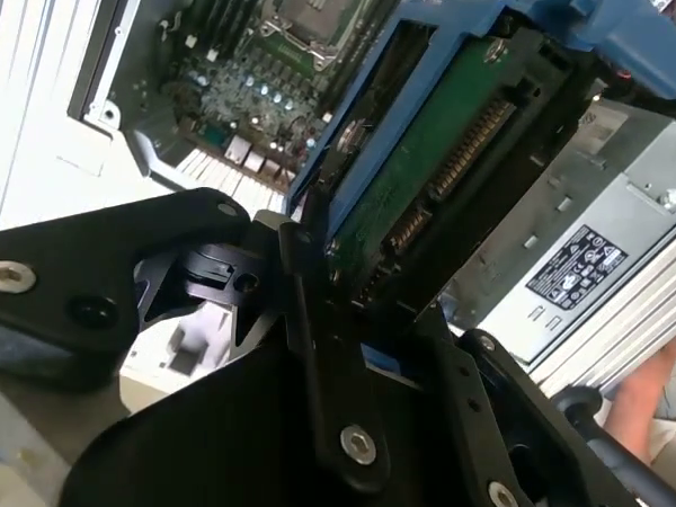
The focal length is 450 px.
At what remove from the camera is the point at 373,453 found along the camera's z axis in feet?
0.22

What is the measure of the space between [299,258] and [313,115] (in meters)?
0.36

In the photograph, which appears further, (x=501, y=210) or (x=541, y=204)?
(x=541, y=204)

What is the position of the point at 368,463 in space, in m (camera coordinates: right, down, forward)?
(0.005, 0.031, 0.065)

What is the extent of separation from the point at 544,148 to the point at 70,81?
0.31m

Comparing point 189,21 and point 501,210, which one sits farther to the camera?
point 189,21

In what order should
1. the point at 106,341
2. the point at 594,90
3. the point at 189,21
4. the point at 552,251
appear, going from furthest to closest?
the point at 189,21 → the point at 552,251 → the point at 594,90 → the point at 106,341

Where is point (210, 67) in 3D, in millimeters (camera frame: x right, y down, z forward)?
(-120, -175, 414)

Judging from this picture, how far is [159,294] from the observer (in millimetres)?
100

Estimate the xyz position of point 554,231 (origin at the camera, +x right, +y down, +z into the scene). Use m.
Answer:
(0.168, -0.017, 0.346)

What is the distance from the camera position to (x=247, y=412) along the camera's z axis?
72 millimetres

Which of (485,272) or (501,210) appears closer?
(501,210)

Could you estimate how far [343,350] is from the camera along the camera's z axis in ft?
0.28

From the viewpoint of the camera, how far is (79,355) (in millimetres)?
62

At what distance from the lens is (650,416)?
79.4cm

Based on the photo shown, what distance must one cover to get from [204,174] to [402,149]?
28.8cm

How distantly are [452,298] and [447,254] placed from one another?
0.32 meters

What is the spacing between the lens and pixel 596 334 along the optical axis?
588 millimetres

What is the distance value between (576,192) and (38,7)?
1.679ft

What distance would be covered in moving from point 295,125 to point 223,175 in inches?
3.45

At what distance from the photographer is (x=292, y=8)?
1.287 ft

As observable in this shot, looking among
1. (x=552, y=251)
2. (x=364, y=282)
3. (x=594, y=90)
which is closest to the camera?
(x=594, y=90)

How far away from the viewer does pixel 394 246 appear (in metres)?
0.11
